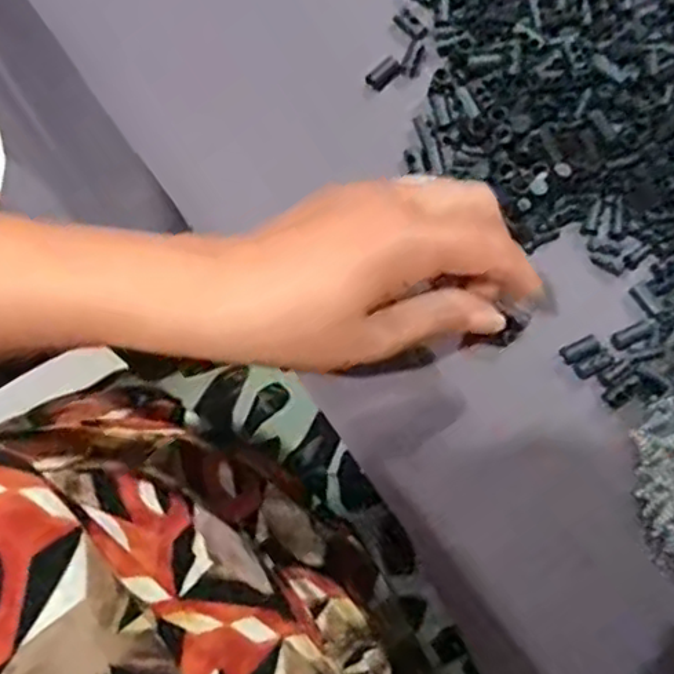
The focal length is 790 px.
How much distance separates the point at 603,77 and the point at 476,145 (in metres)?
0.07

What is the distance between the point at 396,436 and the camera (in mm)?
378

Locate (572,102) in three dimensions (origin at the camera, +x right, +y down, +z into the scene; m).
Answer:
(0.118, -0.116, 0.401)

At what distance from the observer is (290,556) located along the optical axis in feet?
1.27

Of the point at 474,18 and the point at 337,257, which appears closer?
the point at 337,257

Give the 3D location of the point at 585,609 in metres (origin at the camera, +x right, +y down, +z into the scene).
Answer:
(0.117, 0.129, 0.373)

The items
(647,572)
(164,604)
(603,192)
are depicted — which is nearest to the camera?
(164,604)

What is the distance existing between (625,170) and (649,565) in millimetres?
193

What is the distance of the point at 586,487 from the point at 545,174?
155mm

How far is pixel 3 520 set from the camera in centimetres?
23.2

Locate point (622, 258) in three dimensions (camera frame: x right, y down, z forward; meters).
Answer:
(0.145, -0.039, 0.407)

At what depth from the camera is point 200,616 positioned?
294 millimetres

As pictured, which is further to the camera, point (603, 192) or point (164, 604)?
point (603, 192)

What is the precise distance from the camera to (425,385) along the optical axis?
37.5 cm

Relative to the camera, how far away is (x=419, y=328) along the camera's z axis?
323 mm

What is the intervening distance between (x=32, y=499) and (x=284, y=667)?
0.12m

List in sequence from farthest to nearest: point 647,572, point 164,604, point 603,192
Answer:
point 603,192 → point 647,572 → point 164,604

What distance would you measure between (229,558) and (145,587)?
49mm

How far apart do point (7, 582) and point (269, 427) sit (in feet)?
0.83

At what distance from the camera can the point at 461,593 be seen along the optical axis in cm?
38.2

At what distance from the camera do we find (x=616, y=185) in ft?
1.33

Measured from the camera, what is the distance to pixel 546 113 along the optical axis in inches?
15.87
